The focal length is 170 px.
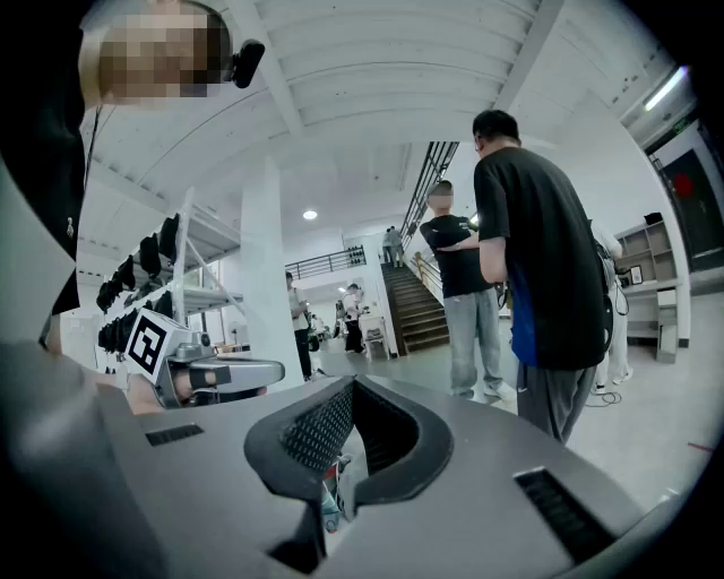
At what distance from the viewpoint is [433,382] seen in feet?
5.182

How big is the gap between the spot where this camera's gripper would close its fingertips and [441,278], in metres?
1.221

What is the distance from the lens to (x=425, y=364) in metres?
2.132

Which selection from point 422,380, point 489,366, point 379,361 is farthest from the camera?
point 379,361

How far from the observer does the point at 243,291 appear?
3.295ft

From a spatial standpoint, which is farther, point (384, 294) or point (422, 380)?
point (384, 294)

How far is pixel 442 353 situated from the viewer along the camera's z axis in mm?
2388

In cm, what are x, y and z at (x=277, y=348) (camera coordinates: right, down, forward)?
(-50.3, 37.5, 95.6)

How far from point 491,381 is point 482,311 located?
0.574 meters

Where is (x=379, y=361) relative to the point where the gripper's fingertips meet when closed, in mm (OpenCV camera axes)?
(334, 1177, 2606)

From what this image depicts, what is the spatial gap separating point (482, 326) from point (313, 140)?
202.5cm

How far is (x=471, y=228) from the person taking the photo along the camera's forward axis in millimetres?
1069

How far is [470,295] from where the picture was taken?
0.998 m

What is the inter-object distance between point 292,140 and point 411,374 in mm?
2763

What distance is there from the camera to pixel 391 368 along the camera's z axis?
2282 millimetres

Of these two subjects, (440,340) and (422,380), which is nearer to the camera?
(422,380)

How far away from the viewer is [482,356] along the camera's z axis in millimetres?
1082

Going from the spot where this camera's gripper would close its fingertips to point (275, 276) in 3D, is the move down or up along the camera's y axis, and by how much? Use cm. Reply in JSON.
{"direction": "up", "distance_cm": 13.1}

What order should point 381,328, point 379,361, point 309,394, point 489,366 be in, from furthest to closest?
1. point 381,328
2. point 379,361
3. point 489,366
4. point 309,394

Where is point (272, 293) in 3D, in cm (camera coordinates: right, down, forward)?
(-56.7, 3.7, 103.2)

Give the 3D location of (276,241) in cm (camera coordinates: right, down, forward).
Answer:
(-63.0, -35.1, 119.7)

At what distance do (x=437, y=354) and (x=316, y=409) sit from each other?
2.808 meters

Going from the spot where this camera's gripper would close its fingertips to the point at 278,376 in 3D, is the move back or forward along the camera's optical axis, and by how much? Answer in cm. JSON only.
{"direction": "forward", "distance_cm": 5.1}

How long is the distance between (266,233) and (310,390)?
4.053 feet

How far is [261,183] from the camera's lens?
3.652 ft

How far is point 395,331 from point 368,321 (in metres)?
0.625

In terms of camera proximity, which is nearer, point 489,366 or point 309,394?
point 309,394
